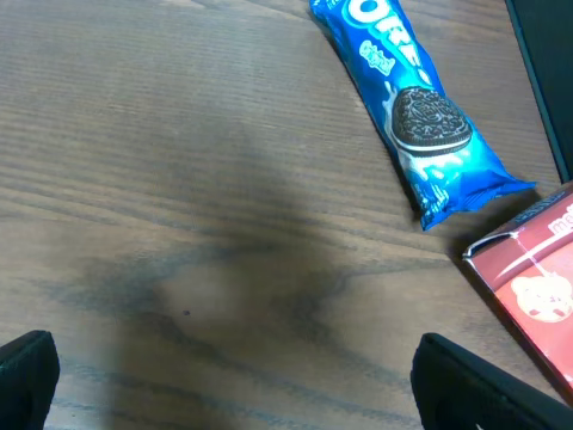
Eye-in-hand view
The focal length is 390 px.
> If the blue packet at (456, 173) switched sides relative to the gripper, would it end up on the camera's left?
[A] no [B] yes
[B] yes
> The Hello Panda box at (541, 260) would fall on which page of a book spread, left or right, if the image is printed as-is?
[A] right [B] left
[A] right
